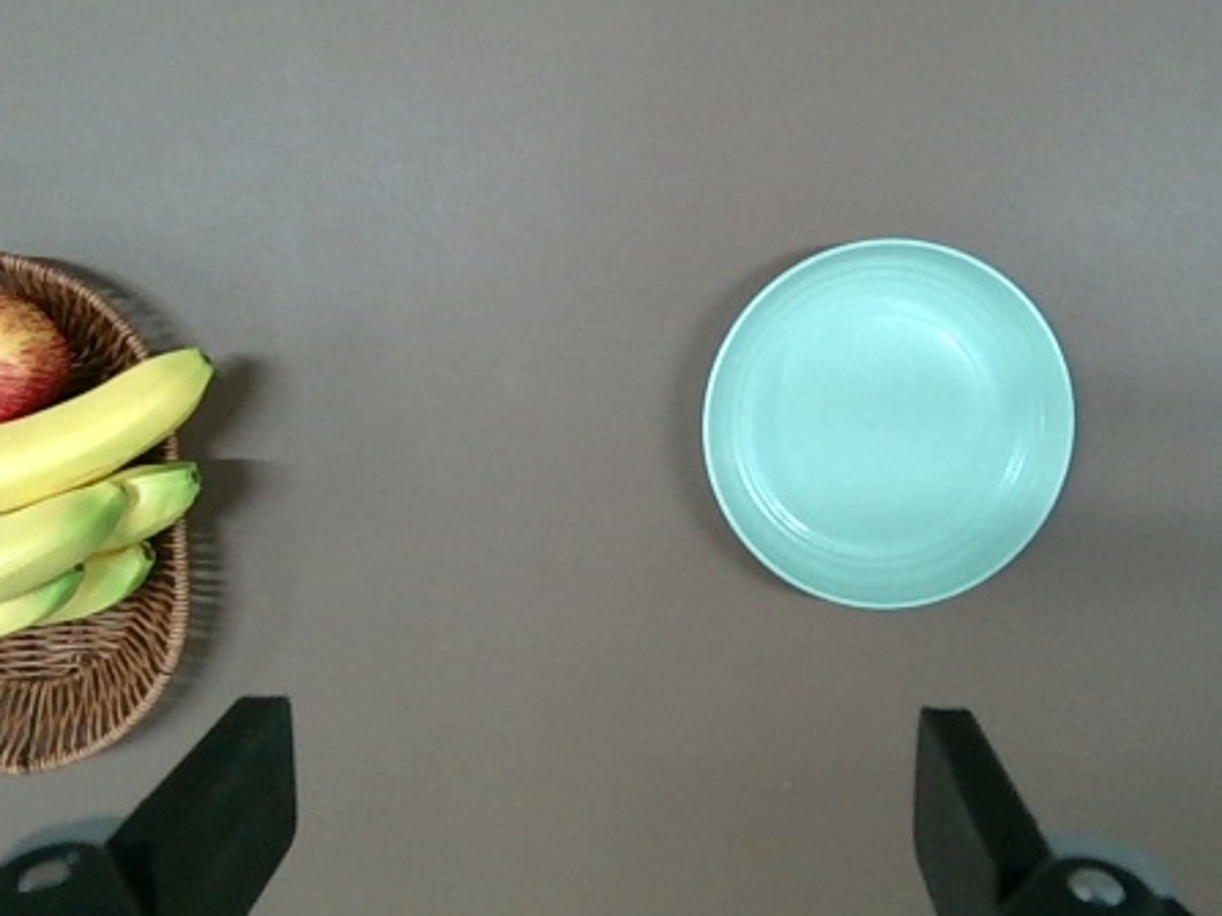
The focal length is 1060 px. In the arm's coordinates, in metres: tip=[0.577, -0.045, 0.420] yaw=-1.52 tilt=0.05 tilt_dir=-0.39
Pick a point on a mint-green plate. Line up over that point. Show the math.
Mint-green plate: pixel (887, 422)
Where the gripper would land: (641, 445)
Error right in the image: about 0.137 m
Error up in the image: about 0.010 m
Image right, in the arm's axes = (cos(yaw), sin(yaw)) = (cos(-1.52), sin(-1.52)) = (0.051, -0.999)
Image up, in the arm's axes = (-sin(yaw), cos(yaw)) = (0.999, 0.051)
Move = error right * image right + error up * image up = 0.137 * (0.051, -0.999) + 0.010 * (0.999, 0.051) = (0.017, -0.136) m
Target = tip + move = (0.577, -0.045) + (0.017, -0.136) = (0.594, -0.181) m
Distance to move = sqrt(0.017^2 + (-0.136)^2) = 0.137 m
Lined up to begin with (within 0.02 m)? 0.137 >= 0.02, so no
